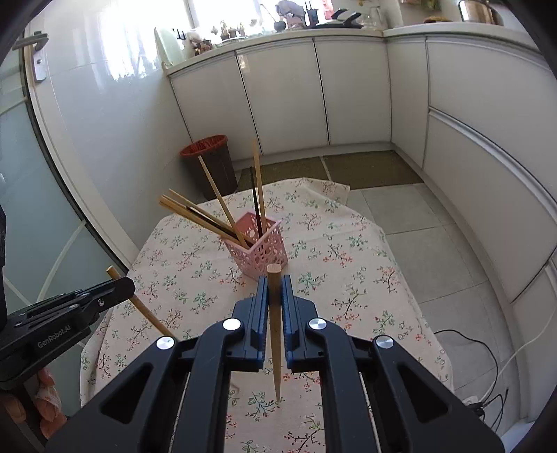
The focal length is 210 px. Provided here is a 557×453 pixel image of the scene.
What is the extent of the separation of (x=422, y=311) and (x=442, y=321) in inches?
3.10

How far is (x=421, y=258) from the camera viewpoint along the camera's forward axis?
0.615 metres

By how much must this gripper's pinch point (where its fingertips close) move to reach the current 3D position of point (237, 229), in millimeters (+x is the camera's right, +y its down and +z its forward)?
(-62, -37, 220)

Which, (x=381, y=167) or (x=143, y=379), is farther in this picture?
(x=381, y=167)

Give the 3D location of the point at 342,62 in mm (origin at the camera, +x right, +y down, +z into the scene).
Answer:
(353, -874, 825)

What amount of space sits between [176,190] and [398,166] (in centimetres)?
120.9

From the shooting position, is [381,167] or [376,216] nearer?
[376,216]

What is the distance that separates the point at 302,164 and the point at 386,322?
1085 mm

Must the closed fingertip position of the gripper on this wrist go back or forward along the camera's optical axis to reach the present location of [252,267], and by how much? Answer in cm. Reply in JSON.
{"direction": "forward", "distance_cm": 22.1}

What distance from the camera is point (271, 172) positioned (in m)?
1.233

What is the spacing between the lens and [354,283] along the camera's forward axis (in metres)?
0.340

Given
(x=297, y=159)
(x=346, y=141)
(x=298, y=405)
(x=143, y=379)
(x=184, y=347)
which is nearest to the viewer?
(x=143, y=379)

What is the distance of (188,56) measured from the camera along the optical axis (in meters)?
1.020

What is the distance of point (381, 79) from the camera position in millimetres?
856

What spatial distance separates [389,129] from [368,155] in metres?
0.229

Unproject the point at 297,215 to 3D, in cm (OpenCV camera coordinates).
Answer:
(5.2, -3.4, 50.1)

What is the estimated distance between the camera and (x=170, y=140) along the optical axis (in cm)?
94.8

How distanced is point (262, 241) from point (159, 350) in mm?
266

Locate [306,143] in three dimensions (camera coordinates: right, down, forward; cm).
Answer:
(18.8, -51.3, 118.9)

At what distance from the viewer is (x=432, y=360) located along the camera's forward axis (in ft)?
0.673

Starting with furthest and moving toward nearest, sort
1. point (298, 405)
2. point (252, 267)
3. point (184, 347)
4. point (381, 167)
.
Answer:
point (381, 167) → point (252, 267) → point (298, 405) → point (184, 347)

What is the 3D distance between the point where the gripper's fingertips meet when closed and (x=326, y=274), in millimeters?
259

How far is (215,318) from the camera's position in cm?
34.5

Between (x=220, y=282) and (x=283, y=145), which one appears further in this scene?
(x=283, y=145)

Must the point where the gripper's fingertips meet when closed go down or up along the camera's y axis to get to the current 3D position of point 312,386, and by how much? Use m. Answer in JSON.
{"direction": "down", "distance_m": 0.177}

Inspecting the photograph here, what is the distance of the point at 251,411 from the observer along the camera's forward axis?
21.9cm

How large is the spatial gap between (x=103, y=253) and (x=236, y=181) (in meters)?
0.859
